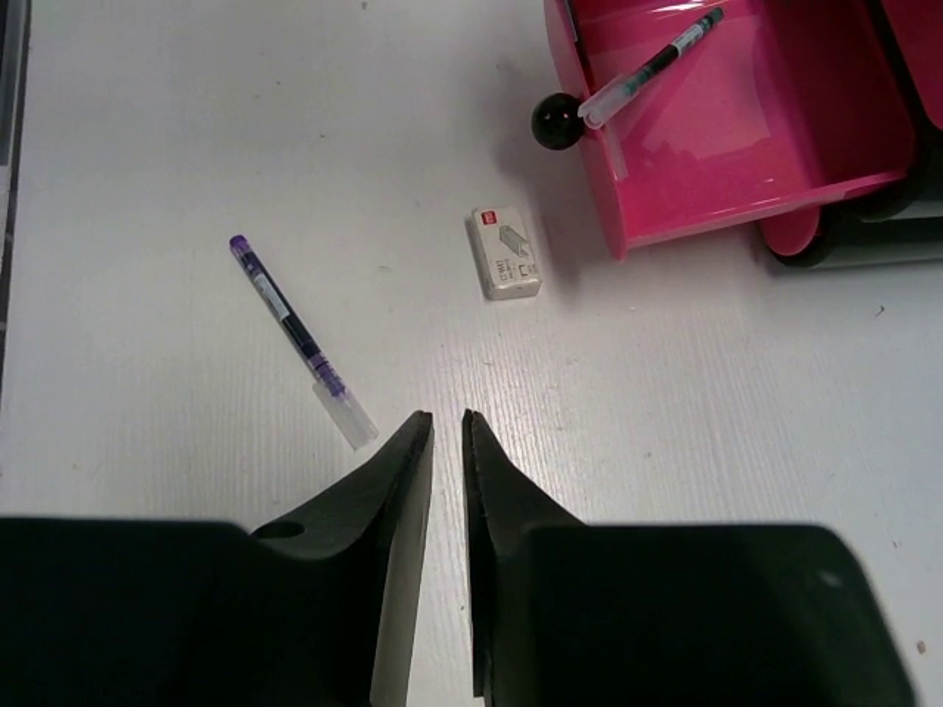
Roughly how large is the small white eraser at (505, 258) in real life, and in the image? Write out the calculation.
True size ≈ 5.6 cm
Opposite edges: (491, 209), (516, 296)
Apparent size = √((516 − 491)² + (296 − 209)²) = 91 px
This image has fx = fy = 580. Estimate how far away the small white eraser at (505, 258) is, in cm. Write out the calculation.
Distance = focal length × true size ÷ apparent size = 580 × 5.6 ÷ 91 = 35.7 cm
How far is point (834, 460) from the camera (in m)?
0.347
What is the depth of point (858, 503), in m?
0.342
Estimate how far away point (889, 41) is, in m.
0.284
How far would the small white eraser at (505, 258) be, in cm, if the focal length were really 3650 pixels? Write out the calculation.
Distance = focal length × true size ÷ apparent size = 3650 × 5.6 ÷ 91 = 224.6 cm
